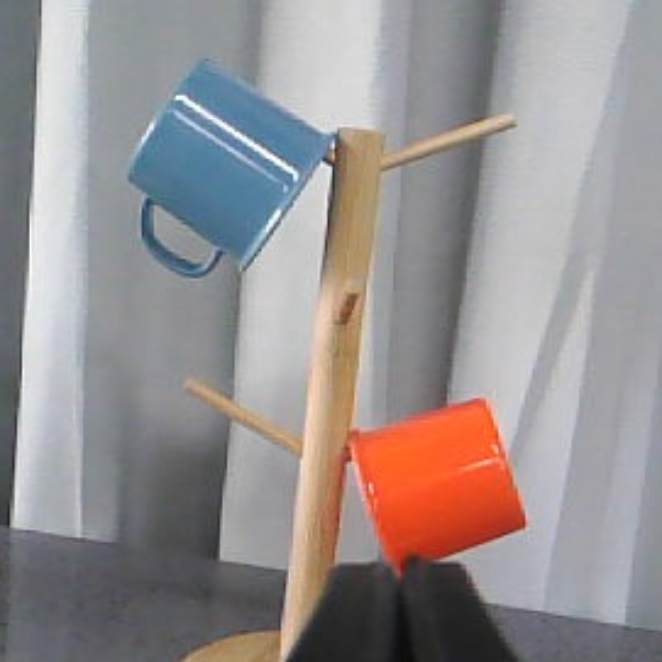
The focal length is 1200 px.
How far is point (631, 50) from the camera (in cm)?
64.1
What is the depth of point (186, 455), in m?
0.782
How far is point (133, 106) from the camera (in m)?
0.712
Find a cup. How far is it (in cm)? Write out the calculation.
Pixel: (223, 157)
Opposite edges: (147, 128), (279, 221)
Apparent size = sqrt((279 - 147)^2 + (221 - 128)^2) = 161 px
Actual size: about 6.7 cm
Distance from the camera = focal length * actual size / apparent size = 1200 * 6.7 / 161 = 49.9 cm
